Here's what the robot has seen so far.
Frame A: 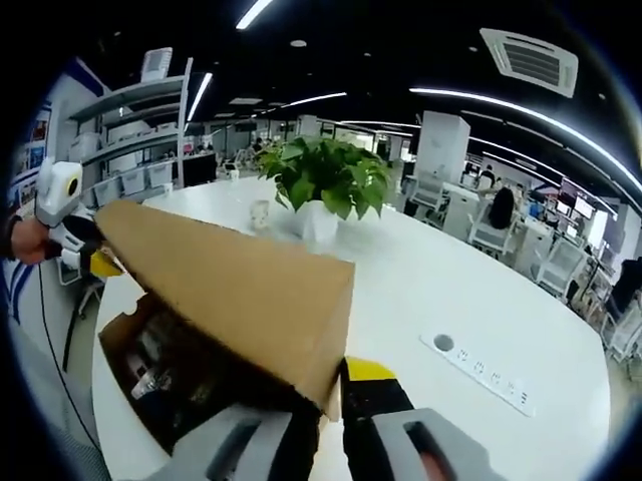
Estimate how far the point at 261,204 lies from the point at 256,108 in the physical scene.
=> 6.20 m.
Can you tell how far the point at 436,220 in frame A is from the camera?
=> 2.90 m.
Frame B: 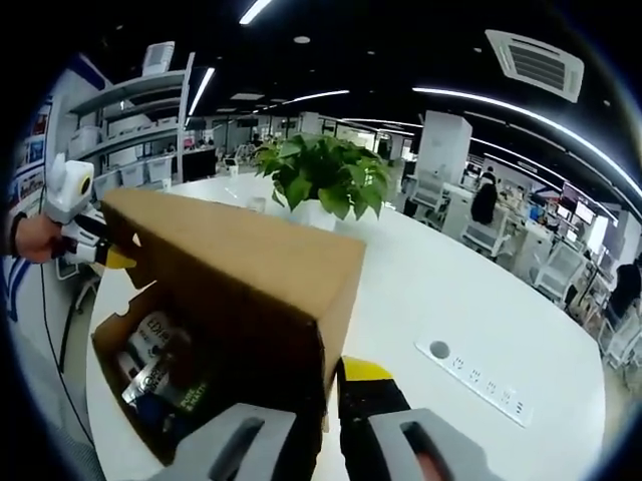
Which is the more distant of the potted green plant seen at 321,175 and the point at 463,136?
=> The point at 463,136.
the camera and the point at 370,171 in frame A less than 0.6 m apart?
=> Yes.
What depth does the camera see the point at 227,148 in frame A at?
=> 5.09 m.
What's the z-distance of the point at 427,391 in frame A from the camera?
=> 0.24 m.
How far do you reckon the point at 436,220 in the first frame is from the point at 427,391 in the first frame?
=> 3.13 m.
